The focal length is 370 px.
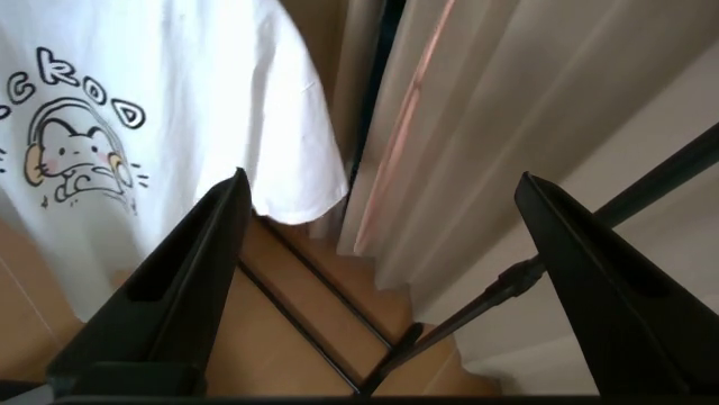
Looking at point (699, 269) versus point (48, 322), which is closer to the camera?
point (699, 269)

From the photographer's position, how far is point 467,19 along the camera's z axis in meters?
0.486

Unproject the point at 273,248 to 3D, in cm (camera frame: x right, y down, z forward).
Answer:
(-29.8, 15.7, 129.8)

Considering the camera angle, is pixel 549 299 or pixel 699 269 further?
pixel 549 299

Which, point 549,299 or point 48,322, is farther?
point 48,322

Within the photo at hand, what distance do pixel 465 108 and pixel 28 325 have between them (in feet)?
4.054

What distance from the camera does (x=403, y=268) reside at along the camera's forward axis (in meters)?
1.115

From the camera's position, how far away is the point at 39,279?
103.9cm

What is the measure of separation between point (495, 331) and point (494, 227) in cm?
40.0

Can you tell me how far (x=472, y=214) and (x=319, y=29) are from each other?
521mm

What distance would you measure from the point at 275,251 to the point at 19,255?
730mm

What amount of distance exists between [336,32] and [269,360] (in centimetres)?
92.4

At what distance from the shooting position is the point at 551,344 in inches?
32.05

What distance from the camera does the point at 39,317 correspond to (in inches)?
39.38

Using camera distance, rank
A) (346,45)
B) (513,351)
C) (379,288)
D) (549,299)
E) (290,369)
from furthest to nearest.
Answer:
(379,288), (290,369), (513,351), (549,299), (346,45)

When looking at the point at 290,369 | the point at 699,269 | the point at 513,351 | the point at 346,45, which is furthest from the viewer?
the point at 290,369

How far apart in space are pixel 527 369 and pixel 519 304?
24.3cm

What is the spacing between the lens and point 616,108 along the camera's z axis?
46.2 centimetres

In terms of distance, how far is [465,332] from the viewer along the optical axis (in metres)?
1.156

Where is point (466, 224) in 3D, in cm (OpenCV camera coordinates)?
(25.4, 5.0, 86.5)

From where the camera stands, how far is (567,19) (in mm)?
465

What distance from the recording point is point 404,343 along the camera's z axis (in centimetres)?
116.7

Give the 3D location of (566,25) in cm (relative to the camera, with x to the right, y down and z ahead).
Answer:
(26.9, -23.0, 47.1)
